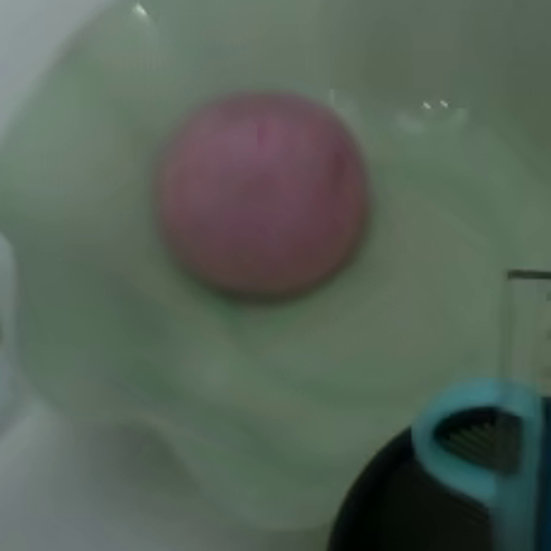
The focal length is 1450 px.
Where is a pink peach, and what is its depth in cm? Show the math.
Location: (263, 196)
Opposite edges: (155, 197), (369, 197)
Size in the image = 369 - 155 = 214 px
Actual size ≈ 6.4 cm
Depth = focal length × actual size / size in the image = 1450 × 6.4 / 214 = 43.4 cm
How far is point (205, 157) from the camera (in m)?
0.42
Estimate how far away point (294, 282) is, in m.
0.43
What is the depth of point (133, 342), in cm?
41.1
